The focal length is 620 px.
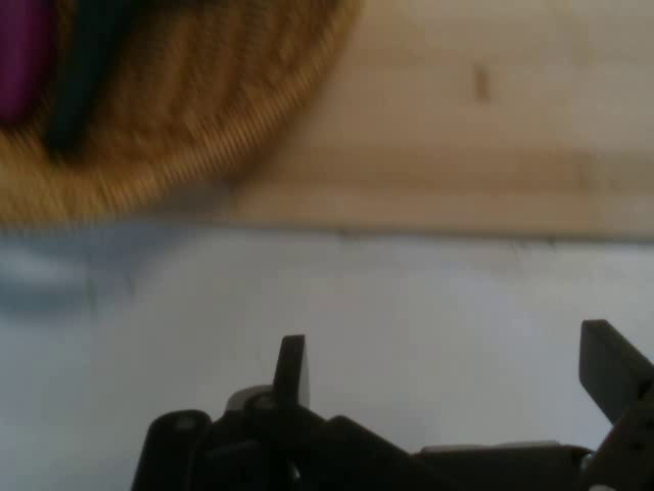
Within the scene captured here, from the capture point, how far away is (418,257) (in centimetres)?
33.2

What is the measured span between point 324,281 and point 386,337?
4.4 centimetres

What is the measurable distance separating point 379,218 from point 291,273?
0.184 feet

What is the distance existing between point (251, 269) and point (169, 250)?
47 millimetres

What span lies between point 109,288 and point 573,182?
254 millimetres

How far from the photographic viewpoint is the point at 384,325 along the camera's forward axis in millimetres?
329

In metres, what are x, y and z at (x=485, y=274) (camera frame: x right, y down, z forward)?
(0.084, 0.016, 0.329)

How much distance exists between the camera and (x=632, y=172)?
0.322 m

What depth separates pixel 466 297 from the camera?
0.328m

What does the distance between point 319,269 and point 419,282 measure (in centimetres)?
5.4

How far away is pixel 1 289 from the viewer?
34.4 cm

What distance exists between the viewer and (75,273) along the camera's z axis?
13.50 inches

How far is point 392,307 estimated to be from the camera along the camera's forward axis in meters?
0.330

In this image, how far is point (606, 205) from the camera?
0.321 m

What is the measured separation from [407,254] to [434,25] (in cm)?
12.4

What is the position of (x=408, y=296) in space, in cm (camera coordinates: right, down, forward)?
(4.3, 2.8, 33.0)

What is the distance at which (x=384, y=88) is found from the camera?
331mm

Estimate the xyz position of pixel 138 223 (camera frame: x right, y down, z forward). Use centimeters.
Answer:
(-10.4, -1.2, 34.1)
